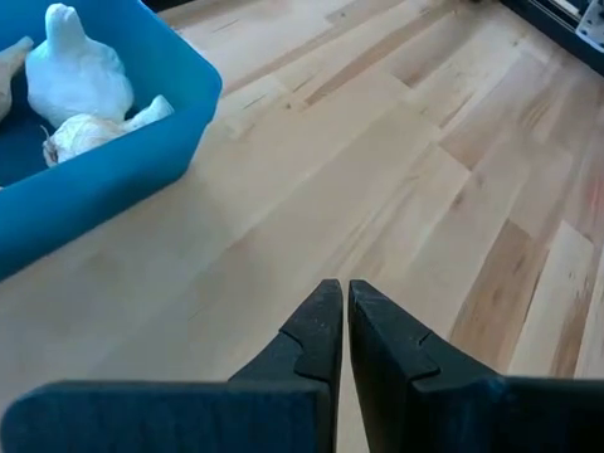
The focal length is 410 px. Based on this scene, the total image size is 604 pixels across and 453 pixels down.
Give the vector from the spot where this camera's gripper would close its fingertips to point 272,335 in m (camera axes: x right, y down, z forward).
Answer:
(-0.028, 0.038, 0.109)

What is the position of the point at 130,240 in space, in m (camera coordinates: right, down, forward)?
(-0.092, 0.008, 0.221)

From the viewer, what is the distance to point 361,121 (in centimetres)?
33.6

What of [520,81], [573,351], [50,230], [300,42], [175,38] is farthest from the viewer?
[520,81]

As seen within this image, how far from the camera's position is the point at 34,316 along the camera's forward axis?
0.188 metres

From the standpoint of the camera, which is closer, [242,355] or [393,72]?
[242,355]

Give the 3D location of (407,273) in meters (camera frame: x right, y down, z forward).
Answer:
(0.070, 0.031, 0.268)

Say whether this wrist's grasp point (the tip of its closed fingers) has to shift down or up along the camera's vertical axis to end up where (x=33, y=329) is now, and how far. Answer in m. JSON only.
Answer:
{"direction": "down", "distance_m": 0.026}

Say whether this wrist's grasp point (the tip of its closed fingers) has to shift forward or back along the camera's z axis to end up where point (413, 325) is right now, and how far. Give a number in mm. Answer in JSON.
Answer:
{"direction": "back", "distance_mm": 33}

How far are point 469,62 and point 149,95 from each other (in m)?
0.363

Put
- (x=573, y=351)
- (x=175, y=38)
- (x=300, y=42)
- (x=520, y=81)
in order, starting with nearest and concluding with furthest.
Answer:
1. (x=175, y=38)
2. (x=573, y=351)
3. (x=300, y=42)
4. (x=520, y=81)

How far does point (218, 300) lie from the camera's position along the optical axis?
21.9 cm

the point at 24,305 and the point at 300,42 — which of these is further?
the point at 300,42

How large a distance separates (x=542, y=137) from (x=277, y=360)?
45.0 centimetres

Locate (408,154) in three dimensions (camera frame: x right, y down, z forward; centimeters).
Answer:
(8.7, -5.9, 33.3)

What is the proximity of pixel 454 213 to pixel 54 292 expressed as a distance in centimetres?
26.8

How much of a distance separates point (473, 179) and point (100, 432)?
0.353m

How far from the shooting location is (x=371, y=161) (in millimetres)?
314

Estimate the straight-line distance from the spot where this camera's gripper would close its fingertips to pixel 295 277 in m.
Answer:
0.133

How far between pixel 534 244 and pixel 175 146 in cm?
28.2

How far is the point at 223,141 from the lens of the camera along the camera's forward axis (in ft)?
0.911

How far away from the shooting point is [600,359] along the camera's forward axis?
0.282 metres

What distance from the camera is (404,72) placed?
0.397 m

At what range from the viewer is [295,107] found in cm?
31.8

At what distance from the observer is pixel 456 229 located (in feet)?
1.001

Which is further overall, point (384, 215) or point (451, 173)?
point (451, 173)

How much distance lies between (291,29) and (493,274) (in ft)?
0.897
